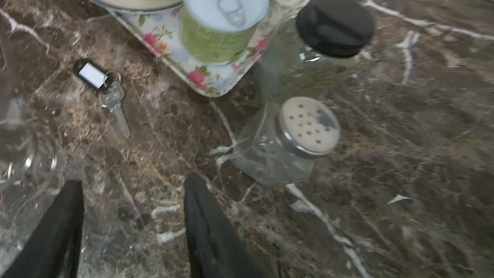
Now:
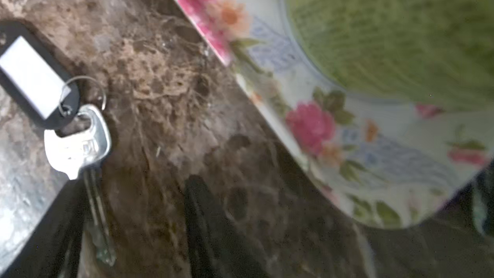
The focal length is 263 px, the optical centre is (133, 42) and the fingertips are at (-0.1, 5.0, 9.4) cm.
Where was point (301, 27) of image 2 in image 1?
[187, 47]
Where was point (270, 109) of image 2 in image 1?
[181, 73]
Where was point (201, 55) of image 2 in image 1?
[154, 61]
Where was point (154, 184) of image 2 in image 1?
[141, 107]
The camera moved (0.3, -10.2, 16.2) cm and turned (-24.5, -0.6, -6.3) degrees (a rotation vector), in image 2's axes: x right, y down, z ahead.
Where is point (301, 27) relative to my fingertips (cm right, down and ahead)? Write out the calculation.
Match in image 1: (187, 47)
Lens distortion: small
Corrected for the turn = (187, 47) rotated by (24.5, 0.6, 6.3) degrees = (200, -65)
Parallax in x = 200 − 301 = -101 px
Pixels from centre = 200 − 133 = 67 px
Depth = (focal length × move right − pixels from centre × move ahead) ÷ parallax = (263 × 0.3 − 67 × 16.2) ÷ (-101) = (78.9 − 1085.4) ÷ (-101) = -1006.5 ÷ (-101) = 10.0 cm
Right of the camera = (x − centre x) × depth ÷ focal length = (301 − 133) × 10.0 ÷ 263 = 6.4 cm
Down from the camera = (y − centre y) × depth ÷ focal length = (27 − 42) × 10.0 ÷ 263 = -0.6 cm
From the fingertips = (right, down, depth) − fingertips = (6.4, -0.6, 10.0) − (-0.1, 5.0, 9.4) = (6.5, -5.6, 0.6) cm
Between the fingers? no
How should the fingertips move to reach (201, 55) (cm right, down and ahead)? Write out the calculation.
Match in image 1: (154, 61)
Lens distortion: small
Corrected for the turn = (154, 61) rotated by (24.5, 0.6, 6.3) degrees = (162, -53)
Parallax in y = -53 − 55 = -108 px
Pixels from centre = -53 − 42 = -95 px
Depth = (focal length × move down − pixels from centre × move ahead) ÷ parallax = (263 × (-10.2) − (-95) × 16.2) ÷ (-108) = (-2682.6 − (-1539)) ÷ (-108) = -1143.6 ÷ (-108) = 10.6 cm
Right of the camera = (x − centre x) × depth ÷ focal length = (201 − 133) × 10.6 ÷ 263 = 2.7 cm
Down from the camera = (y − centre y) × depth ÷ focal length = (55 − 42) × 10.6 ÷ 263 = 0.5 cm
From the fingertips = (right, down, depth) − fingertips = (2.7, 0.5, 10.6) − (-0.1, 5.0, 9.4) = (2.8, -4.5, 1.2) cm
Between the fingers? no
